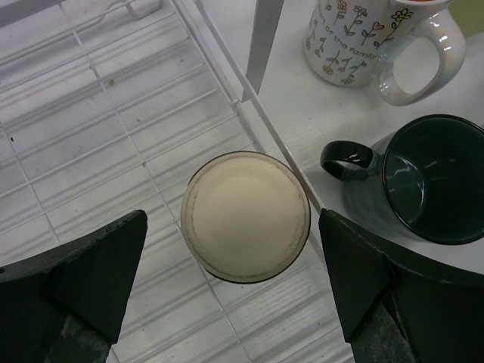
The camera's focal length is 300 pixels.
- Was the camera aimed too far right to have the dish rack at pixel (118, 101) centred?
- Yes.
- In an unaltered print of this photo, which half, right or left, should you tell a friend to check for the part of the dish rack at pixel (118, 101)?
- Left.
- If someone blew on the mug at pixel (355, 37) from the side facing the middle of the photo, which way would it drift in the image, left or right?
- Right.
